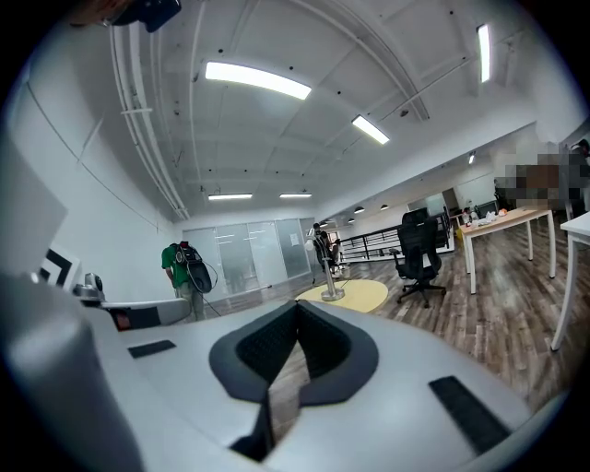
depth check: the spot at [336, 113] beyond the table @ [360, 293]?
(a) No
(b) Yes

b

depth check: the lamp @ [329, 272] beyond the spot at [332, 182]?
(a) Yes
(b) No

b

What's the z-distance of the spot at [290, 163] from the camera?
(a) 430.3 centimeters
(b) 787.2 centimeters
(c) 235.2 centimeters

a

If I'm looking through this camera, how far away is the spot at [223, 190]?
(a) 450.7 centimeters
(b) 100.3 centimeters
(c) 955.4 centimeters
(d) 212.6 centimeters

a

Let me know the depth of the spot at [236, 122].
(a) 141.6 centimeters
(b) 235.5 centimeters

b

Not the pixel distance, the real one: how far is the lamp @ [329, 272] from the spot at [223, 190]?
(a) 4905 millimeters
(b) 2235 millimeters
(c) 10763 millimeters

a

